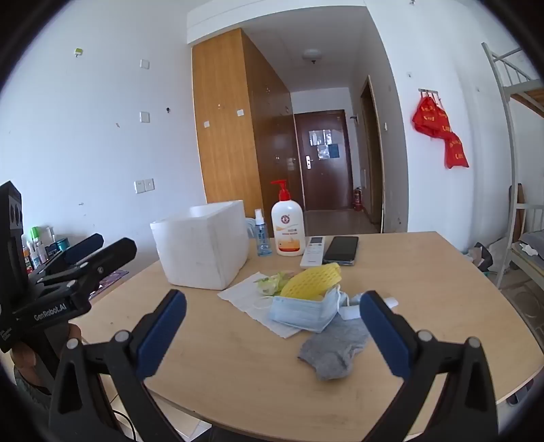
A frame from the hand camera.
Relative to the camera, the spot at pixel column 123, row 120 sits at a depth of 97.5 cm.
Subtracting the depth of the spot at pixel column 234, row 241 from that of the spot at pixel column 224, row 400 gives -30.3 cm.
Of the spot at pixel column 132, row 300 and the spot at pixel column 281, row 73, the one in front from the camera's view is the spot at pixel column 132, row 300.
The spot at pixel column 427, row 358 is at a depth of 4.9 cm.
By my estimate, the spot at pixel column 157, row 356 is 6.6 cm from the camera.
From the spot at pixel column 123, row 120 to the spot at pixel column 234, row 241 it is 128.9 cm.
